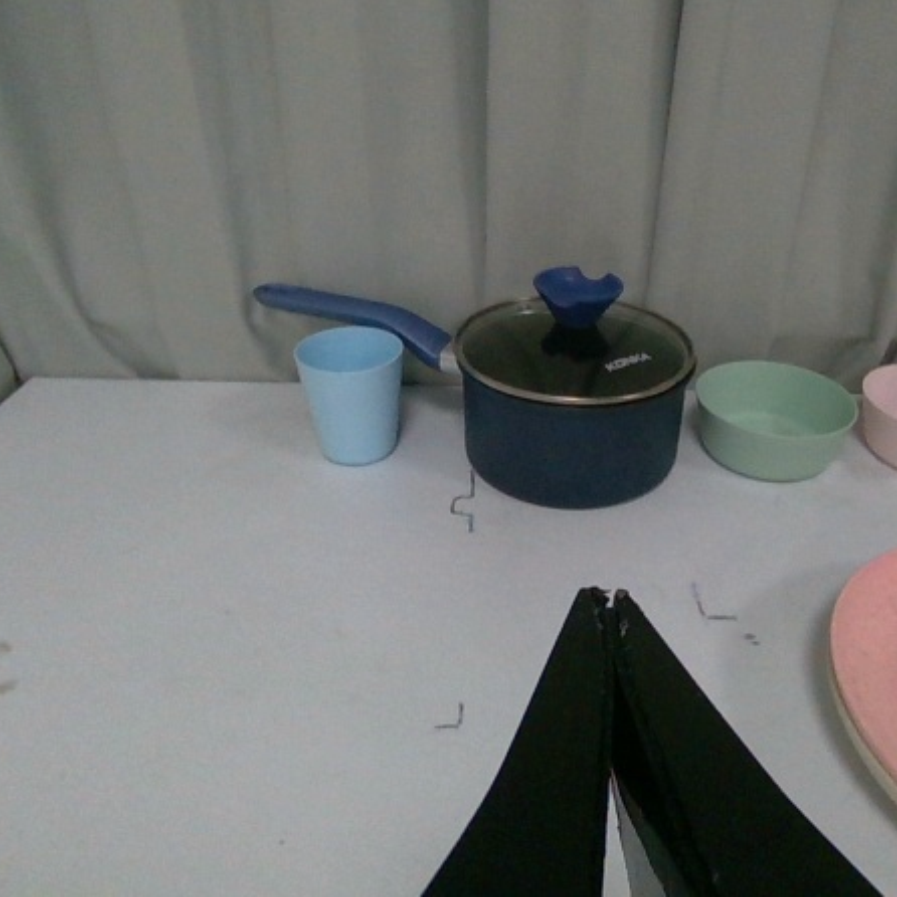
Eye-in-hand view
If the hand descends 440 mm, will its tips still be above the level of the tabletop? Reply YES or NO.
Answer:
NO.
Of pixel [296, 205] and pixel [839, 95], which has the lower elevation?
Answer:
Pixel [296, 205].
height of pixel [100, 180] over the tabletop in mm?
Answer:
187 mm.
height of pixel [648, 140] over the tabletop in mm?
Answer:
222 mm.
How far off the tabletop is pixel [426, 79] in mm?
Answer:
258 mm.
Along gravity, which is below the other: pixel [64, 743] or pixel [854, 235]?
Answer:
Pixel [64, 743].
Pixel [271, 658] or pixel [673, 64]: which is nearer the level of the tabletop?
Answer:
Pixel [271, 658].
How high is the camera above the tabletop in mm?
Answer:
331 mm.
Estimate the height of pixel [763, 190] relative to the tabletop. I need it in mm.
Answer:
189 mm.
